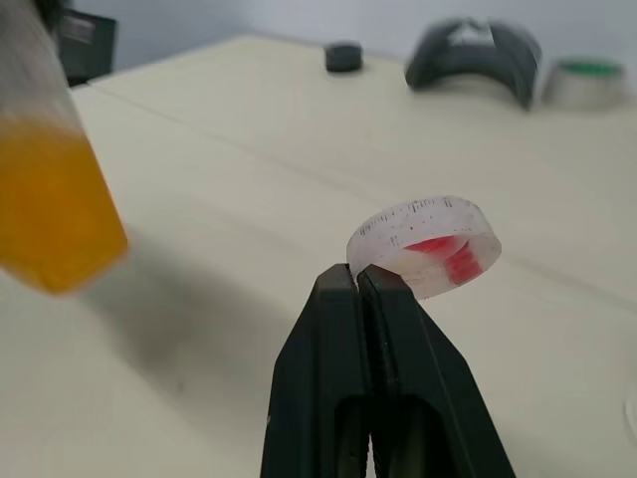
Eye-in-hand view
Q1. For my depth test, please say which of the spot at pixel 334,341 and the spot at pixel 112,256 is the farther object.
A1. The spot at pixel 112,256

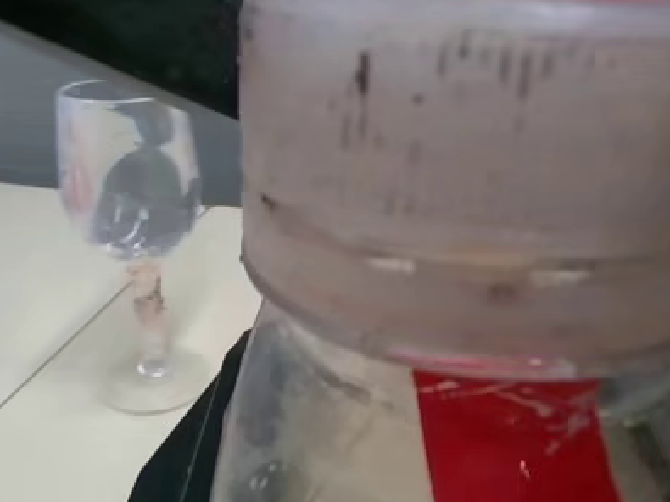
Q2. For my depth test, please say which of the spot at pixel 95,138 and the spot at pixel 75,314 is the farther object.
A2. The spot at pixel 75,314

